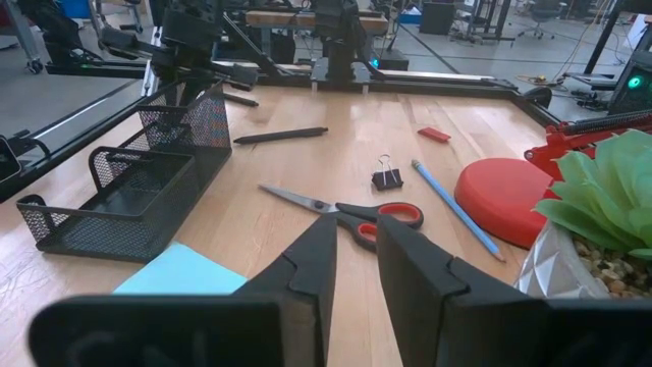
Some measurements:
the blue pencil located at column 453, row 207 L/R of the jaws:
right
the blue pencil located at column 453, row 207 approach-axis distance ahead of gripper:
22.6 cm
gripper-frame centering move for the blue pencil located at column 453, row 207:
right: 12.8 cm / down: 9.5 cm
